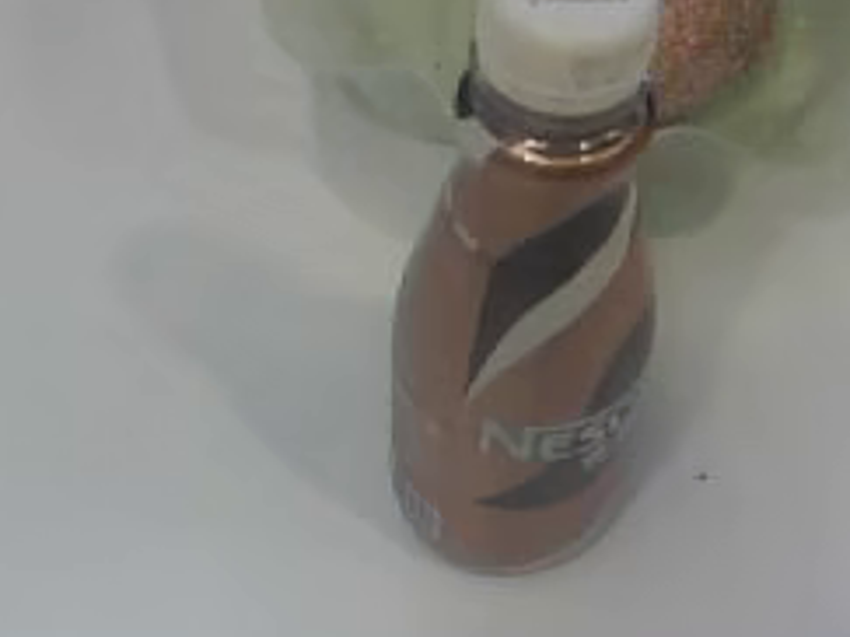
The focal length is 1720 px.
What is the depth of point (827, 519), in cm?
43.9
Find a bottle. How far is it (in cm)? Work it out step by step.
Pixel: (526, 302)
Endpoints: (416, 245), (643, 250)
Apparent size = sqrt((643 - 416)^2 + (250 - 245)^2) = 227 px
Actual size ≈ 4.7 cm
Depth = focal length * actual size / apparent size = 1720 * 4.7 / 227 = 35.6 cm
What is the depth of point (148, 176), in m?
0.495
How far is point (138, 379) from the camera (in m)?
0.456
